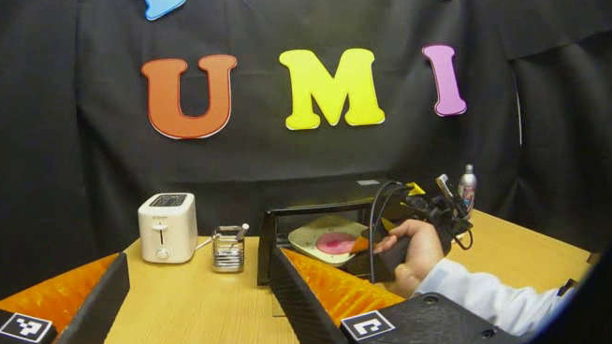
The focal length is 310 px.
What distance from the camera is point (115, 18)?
0.746 m

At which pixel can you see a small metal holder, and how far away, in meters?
(228, 248), 0.650 meters

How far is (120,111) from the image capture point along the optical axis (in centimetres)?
80.0

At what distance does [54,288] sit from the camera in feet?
0.269

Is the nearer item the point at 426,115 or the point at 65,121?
the point at 65,121

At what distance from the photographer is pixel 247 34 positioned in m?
0.888

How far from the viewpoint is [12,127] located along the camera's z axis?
0.480 m

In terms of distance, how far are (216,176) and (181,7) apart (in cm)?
68.4

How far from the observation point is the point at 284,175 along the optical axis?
938 millimetres

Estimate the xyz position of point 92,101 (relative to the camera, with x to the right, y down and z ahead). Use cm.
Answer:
(-67.7, -24.8, 75.4)

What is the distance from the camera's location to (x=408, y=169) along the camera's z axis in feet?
3.301

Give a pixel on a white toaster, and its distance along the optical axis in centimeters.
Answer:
(168, 228), 61.4 centimeters

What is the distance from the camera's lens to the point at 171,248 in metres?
0.624

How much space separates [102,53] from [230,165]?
61.6 cm

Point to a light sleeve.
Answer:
[486, 299]

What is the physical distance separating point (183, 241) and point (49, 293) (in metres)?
0.600

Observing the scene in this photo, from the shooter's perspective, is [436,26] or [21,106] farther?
[436,26]

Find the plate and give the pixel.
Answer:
(323, 239)

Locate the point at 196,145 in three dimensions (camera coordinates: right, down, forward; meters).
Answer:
(-0.339, -0.092, 0.886)

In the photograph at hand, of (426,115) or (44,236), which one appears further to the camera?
(426,115)

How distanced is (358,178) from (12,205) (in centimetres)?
103.0
